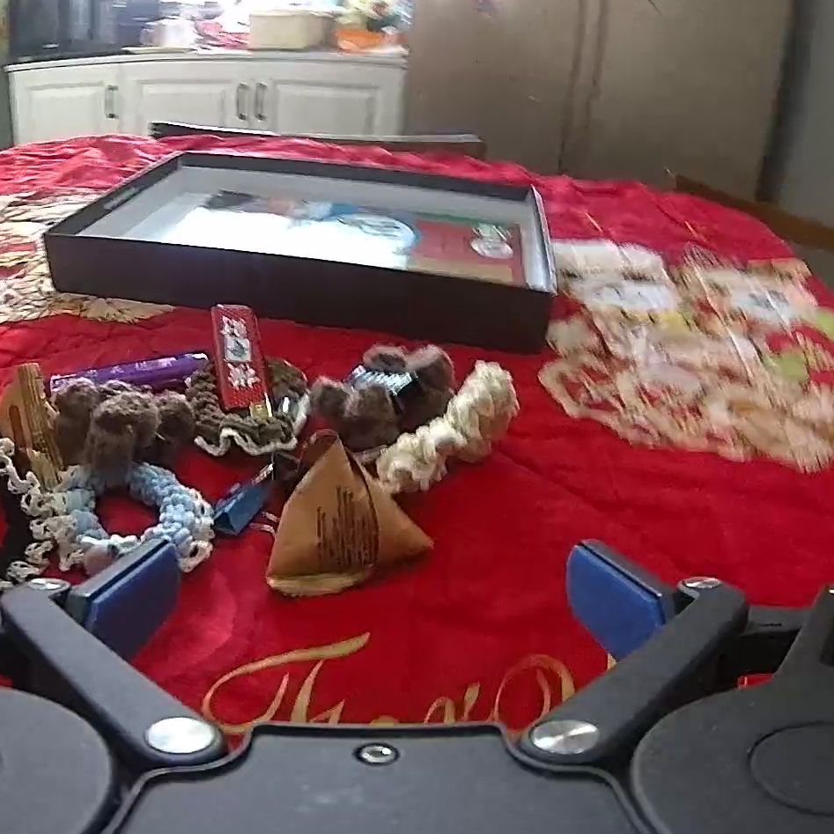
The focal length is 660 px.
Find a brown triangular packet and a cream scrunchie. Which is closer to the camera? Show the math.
Brown triangular packet: pixel (341, 528), depth ≈ 20.8 cm
Cream scrunchie: pixel (451, 427), depth ≈ 23.4 cm
Comparison: 20.8 < 23.4
Answer: brown triangular packet
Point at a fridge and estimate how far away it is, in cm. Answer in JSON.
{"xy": [601, 9], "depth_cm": 123.6}
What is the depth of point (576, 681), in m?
0.185
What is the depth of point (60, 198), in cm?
55.5
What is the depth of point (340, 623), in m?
0.200
